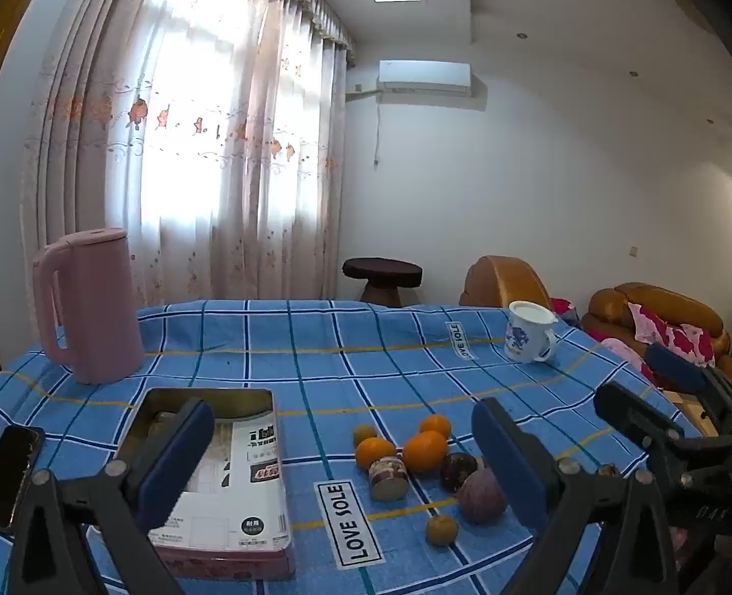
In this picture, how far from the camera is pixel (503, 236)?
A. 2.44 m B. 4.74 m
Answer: A
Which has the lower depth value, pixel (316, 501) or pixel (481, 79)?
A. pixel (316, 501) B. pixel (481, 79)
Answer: A
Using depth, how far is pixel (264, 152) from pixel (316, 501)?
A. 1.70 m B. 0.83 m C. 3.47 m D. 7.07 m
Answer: A
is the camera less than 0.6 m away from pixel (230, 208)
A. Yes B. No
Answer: B
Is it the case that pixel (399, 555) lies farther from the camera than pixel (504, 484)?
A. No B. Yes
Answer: B
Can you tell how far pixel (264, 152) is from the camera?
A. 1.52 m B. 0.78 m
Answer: A
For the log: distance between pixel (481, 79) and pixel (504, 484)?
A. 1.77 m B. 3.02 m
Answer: B
